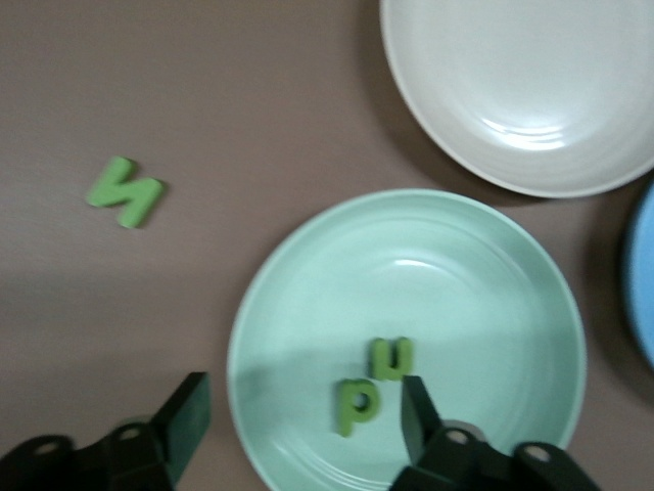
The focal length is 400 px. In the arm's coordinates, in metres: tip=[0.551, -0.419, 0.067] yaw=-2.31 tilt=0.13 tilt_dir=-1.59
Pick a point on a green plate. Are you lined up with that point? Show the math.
Green plate: at (480, 256)
Spot straight below the gripper: (302, 356)
Offset right in the picture ≈ 0.107 m
Offset up in the picture ≈ 0.056 m
Picture right, in the arm's axes = (cos(yaw), sin(yaw)) = (cos(-2.31), sin(-2.31)) = (-0.674, -0.739)
Picture up, in the arm's axes = (-sin(yaw), cos(yaw)) = (0.739, -0.674)
Move = offset right * picture right + offset up * picture up = 0.107 * (-0.674, -0.739) + 0.056 * (0.739, -0.674) = (-0.031, -0.117) m
Target = tip + move = (0.551, -0.419) + (-0.031, -0.117) = (0.520, -0.536) m
Distance to move = sqrt((-0.031)^2 + (-0.117)^2) = 0.121 m
Lined up (within 0.02 m)? 0.121 >= 0.02, so no
